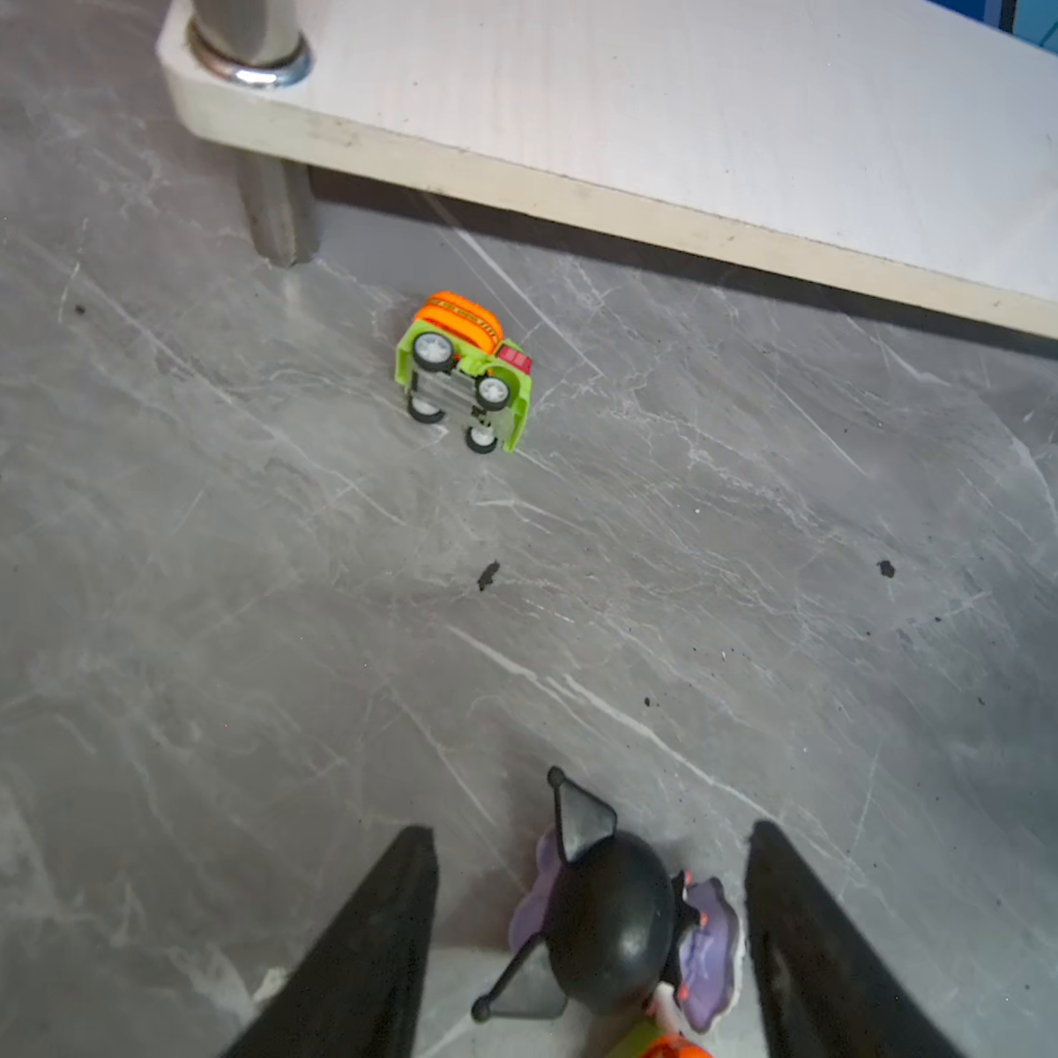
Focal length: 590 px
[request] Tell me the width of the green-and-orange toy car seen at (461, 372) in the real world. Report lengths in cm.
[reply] 4.4 cm
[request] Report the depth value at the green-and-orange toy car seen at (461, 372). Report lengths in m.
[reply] 0.193 m
